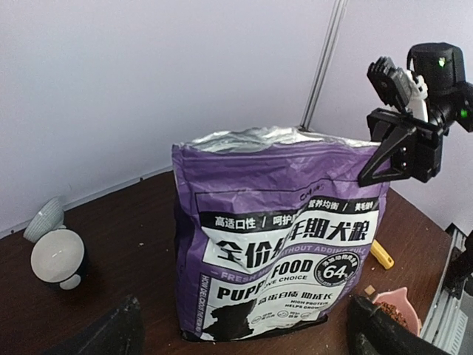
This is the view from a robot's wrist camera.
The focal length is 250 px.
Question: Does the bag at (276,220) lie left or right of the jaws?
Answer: right

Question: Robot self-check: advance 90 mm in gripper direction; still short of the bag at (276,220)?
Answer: yes

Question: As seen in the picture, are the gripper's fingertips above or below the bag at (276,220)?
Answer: below

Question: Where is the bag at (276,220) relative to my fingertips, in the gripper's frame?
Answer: right by 27 mm, down by 29 mm, forward by 120 mm

